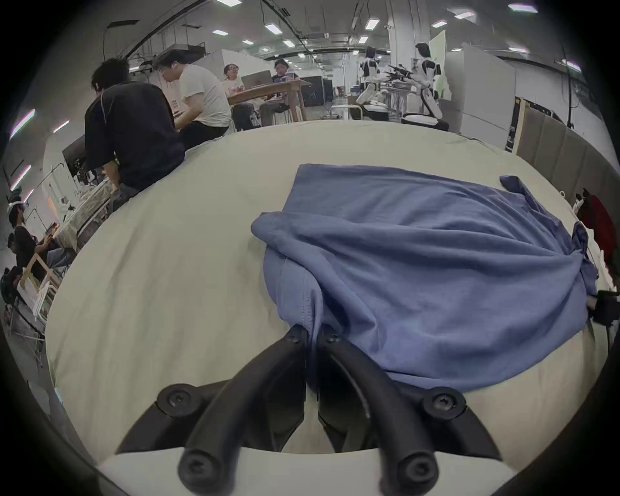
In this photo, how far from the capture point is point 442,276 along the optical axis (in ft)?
0.448

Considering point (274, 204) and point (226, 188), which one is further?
point (226, 188)

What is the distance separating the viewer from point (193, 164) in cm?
50.3

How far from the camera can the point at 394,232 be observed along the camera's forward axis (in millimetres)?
156

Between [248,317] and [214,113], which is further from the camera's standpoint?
[214,113]

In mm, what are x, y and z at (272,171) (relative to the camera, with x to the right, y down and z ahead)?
(-74, -148, 328)

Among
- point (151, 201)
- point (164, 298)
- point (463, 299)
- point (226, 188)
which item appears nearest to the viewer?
point (463, 299)

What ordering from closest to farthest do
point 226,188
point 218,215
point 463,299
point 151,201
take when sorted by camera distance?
point 463,299, point 218,215, point 226,188, point 151,201

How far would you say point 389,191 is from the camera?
0.221 meters

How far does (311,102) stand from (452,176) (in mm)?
7689

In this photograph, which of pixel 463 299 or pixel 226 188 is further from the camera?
pixel 226 188

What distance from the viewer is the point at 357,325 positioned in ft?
0.384

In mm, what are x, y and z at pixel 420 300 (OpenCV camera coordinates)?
(88, 41, 127)

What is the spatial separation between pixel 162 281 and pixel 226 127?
1461mm

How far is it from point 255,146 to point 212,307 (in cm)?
51.8

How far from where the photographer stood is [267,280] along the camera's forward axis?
15.1 cm

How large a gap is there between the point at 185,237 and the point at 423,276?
0.946ft

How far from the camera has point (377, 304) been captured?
12.8cm

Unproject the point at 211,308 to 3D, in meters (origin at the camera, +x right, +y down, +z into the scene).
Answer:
(-0.088, 0.053, 0.144)

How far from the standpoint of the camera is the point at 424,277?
0.139 metres

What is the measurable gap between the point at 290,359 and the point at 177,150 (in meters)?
0.885

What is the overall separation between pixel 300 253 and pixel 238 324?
7.8 cm

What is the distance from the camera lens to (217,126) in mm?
1034
